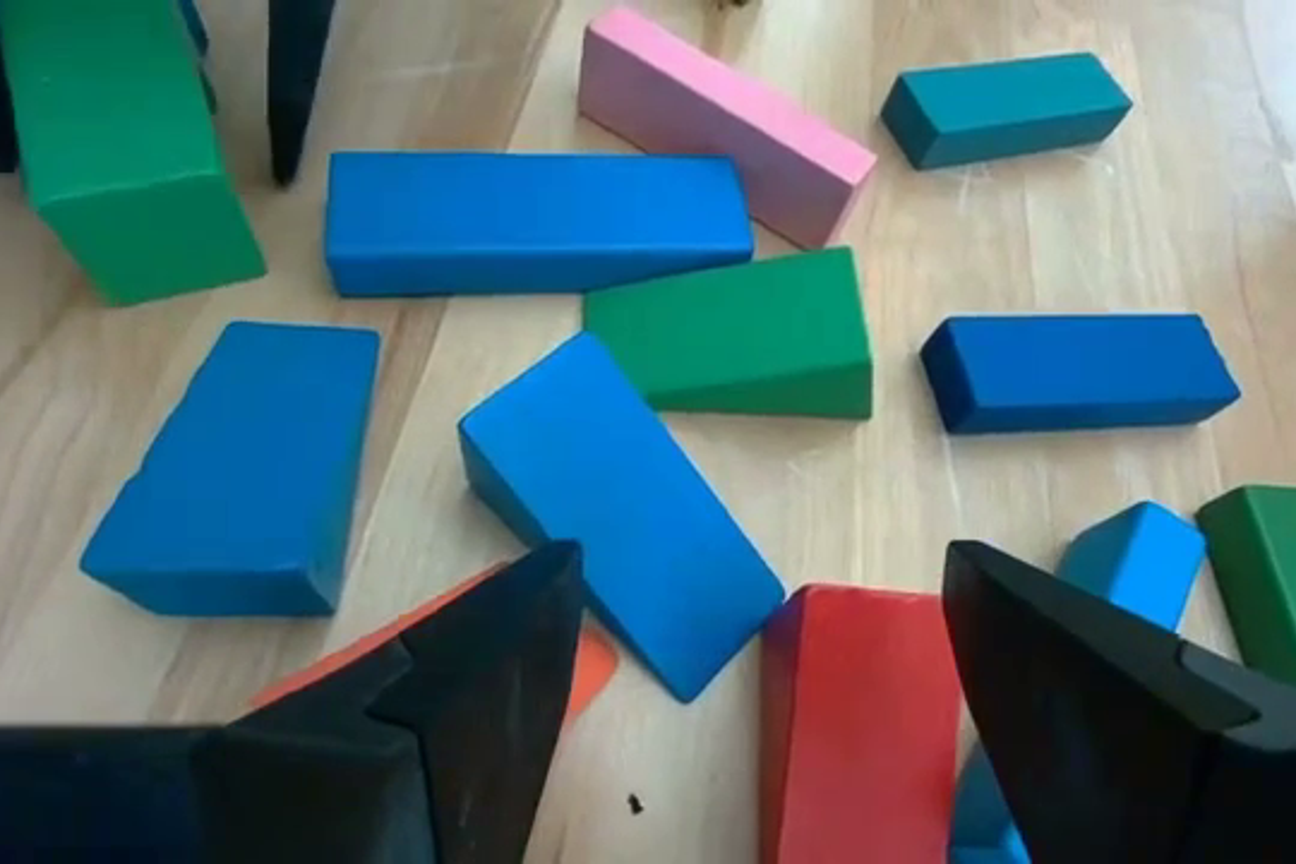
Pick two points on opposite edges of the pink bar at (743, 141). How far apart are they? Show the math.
Physical span ≈ 7.4 cm
Endpoints: (584, 44), (848, 206)
Span in the image = sqrt((848 - 584)^2 + (206 - 44)^2) = 310 px
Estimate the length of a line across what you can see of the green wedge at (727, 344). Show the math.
Physical span ≈ 3.0 cm
Endpoints: (717, 270), (736, 411)
Span in the image = sqrt((736 - 717)^2 + (411 - 270)^2) = 142 px
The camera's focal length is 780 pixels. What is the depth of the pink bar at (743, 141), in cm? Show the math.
Distance from the camera = focal length * physical span / span in the image = 780 * 7.4 / 310 = 18.6 cm
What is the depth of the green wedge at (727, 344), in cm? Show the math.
Distance from the camera = focal length * physical span / span in the image = 780 * 3.0 / 142 = 16.5 cm
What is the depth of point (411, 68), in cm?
19.8
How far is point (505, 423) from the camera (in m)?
0.131
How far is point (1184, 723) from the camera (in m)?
0.061
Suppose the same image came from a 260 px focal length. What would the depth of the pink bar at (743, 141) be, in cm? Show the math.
Distance from the camera = focal length * physical span / span in the image = 260 * 7.4 / 310 = 6.2 cm
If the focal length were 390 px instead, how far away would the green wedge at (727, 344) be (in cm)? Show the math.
Distance from the camera = focal length * physical span / span in the image = 390 * 3.0 / 142 = 8.2 cm
